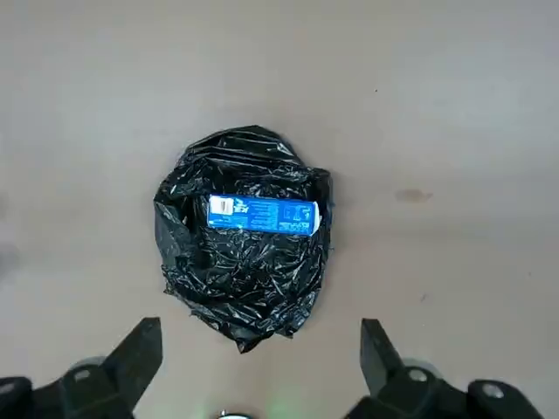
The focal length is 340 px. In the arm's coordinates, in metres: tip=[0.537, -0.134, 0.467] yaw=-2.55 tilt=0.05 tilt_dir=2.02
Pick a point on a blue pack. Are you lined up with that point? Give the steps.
Blue pack: at (230, 211)
Where the gripper would land: (281, 202)
Gap right in the image ~ -0.085 m
Gap up in the image ~ -0.014 m
Image right, in the arm's axes = (cos(yaw), sin(yaw)) = (cos(-2.55), sin(-2.55)) = (-0.830, -0.558)
Image up, in the arm's axes = (-sin(yaw), cos(yaw)) = (0.558, -0.830)
Move = gap right * image right + gap up * image up = -0.085 * (-0.830, -0.558) + (-0.014) * (0.558, -0.830) = (0.063, 0.059) m
Goal = tip + move = (0.537, -0.134) + (0.063, 0.059) = (0.600, -0.075) m
Length of the move = sqrt(0.063**2 + 0.059**2) = 0.086 m
Lined up (within 0.02 m)? 0.086 >= 0.02, so no
